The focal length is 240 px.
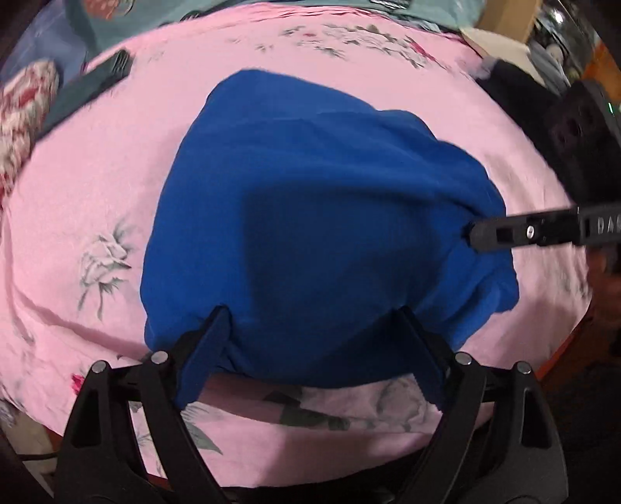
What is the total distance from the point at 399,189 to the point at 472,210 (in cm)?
6.2

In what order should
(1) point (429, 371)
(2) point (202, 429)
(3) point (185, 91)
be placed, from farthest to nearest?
(3) point (185, 91)
(2) point (202, 429)
(1) point (429, 371)

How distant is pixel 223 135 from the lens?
12.4 centimetres

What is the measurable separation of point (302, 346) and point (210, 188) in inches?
3.58

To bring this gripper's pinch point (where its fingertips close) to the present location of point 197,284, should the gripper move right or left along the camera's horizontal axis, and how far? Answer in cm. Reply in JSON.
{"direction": "left", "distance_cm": 5.5}

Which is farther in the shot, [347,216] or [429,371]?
[347,216]

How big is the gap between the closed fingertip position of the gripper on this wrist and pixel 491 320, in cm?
13.7

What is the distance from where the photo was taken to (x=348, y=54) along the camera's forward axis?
0.931ft

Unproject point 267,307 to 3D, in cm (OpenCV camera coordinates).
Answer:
(-2.0, 2.8, 10.7)

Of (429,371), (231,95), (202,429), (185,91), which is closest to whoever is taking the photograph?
(429,371)

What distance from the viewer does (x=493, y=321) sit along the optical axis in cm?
13.3

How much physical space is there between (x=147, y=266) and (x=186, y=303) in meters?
0.034

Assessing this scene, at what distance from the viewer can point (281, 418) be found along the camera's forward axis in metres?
0.106

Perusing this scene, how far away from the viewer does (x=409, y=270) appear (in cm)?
11.3

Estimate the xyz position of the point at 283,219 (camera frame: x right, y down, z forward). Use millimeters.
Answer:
(-12, -13, 112)

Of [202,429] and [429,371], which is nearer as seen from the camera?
[429,371]

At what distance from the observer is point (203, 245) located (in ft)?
0.363

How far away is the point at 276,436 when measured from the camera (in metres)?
0.100

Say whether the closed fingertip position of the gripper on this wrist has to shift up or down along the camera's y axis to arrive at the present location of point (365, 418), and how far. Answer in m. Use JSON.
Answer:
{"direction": "down", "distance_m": 0.063}

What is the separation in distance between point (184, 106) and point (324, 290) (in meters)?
0.267

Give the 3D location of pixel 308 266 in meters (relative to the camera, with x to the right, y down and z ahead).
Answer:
(-0.001, 0.009, 0.110)

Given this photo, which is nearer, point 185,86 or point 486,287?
point 486,287

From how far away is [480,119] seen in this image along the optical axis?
265 mm

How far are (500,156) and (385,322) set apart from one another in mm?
301

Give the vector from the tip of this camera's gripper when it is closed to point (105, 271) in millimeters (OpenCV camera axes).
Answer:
(-166, -15, 9)

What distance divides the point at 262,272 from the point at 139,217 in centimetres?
13.6

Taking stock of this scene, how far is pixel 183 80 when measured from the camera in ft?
0.799
